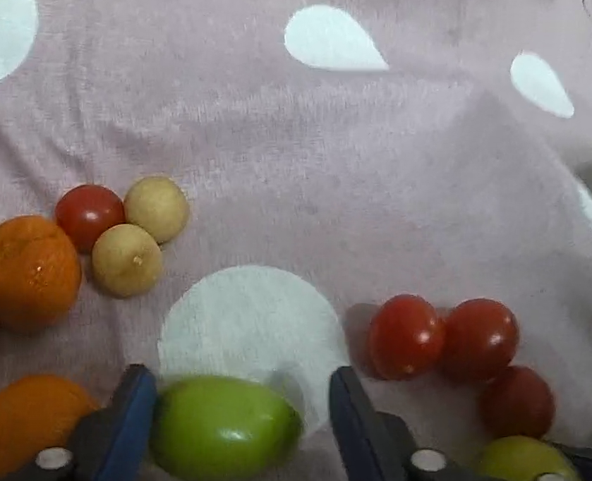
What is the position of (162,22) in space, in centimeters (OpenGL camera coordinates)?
(-6.2, 10.8, -18.5)

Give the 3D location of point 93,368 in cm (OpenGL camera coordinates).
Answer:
(-7.0, -4.4, -13.3)

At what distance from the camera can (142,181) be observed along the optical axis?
0.523 ft

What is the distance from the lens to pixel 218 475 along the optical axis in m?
0.101

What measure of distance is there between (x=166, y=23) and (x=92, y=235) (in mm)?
113

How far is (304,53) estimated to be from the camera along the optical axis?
22.7 centimetres

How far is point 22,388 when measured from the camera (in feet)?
0.312

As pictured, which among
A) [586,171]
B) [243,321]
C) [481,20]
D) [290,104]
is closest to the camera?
[243,321]

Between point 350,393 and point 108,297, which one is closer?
point 350,393

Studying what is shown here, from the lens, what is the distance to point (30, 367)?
127 millimetres

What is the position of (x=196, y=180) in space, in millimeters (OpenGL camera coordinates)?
(-42, 26, -181)

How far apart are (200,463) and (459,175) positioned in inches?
6.74

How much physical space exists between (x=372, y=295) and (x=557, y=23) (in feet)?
1.176

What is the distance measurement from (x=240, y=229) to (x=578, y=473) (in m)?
0.163

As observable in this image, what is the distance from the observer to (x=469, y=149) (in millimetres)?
207

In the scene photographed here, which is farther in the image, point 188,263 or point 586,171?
point 586,171

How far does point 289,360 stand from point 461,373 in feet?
0.207

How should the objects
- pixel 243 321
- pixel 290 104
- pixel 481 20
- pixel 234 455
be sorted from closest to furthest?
pixel 234 455 < pixel 243 321 < pixel 290 104 < pixel 481 20

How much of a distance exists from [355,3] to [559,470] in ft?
0.875

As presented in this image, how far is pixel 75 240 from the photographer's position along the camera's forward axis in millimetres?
145

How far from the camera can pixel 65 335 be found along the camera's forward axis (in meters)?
0.138

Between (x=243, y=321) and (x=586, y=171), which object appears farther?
(x=586, y=171)

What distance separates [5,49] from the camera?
13.4 cm
